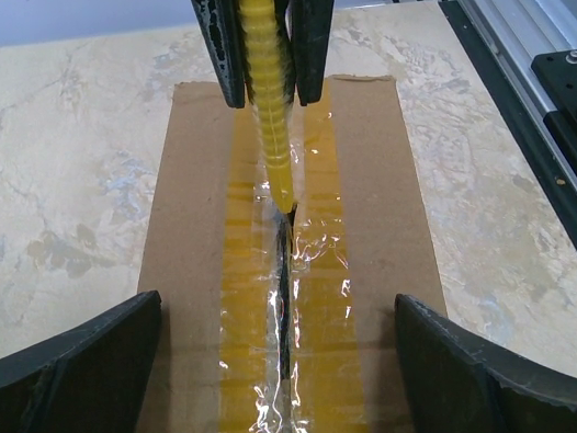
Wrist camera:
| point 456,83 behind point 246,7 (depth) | 325 mm |
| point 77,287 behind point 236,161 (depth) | 128 mm |
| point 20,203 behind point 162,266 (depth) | 202 mm |
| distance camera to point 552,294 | 291 mm |
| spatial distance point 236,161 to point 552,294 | 245 mm |
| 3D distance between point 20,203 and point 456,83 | 414 mm |
